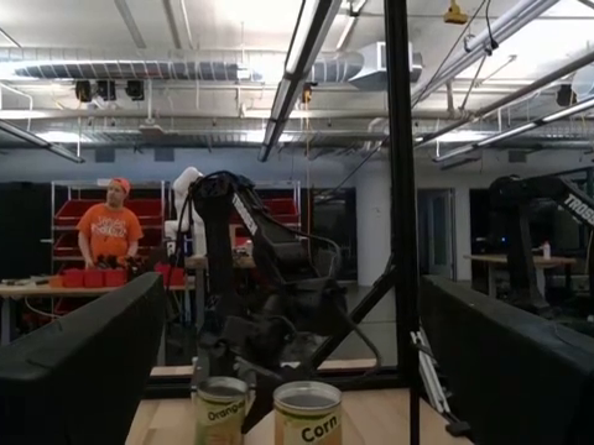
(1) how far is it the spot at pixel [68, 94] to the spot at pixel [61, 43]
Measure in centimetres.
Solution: It comes to 90 cm.
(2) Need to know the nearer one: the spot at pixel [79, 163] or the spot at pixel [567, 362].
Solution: the spot at pixel [567, 362]
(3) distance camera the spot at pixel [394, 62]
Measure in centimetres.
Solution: 74 cm.
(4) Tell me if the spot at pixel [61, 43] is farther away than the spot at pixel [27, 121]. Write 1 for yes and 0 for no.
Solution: 0
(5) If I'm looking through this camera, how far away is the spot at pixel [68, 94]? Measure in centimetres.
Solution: That's 414 cm.
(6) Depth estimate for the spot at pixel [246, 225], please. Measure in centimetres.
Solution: I'd estimate 67 cm.
